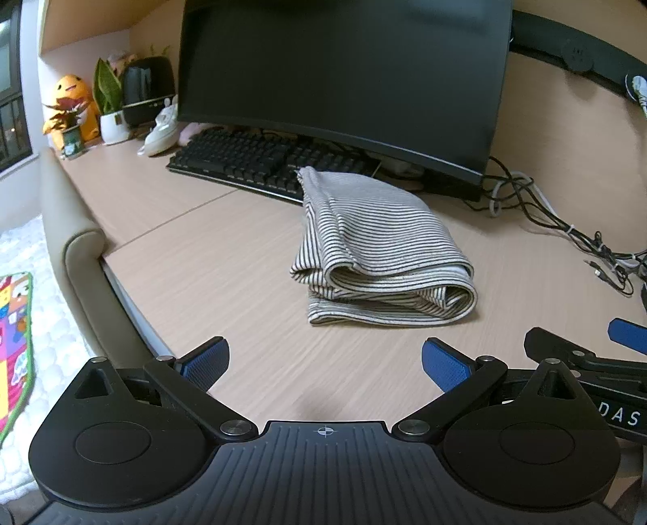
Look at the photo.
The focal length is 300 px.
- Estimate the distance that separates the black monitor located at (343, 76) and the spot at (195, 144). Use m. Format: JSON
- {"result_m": 0.364}
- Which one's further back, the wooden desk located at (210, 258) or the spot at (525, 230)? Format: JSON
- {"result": "spot at (525, 230)"}
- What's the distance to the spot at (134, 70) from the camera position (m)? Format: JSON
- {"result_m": 0.694}
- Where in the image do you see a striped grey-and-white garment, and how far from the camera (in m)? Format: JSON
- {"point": [380, 250], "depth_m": 0.258}
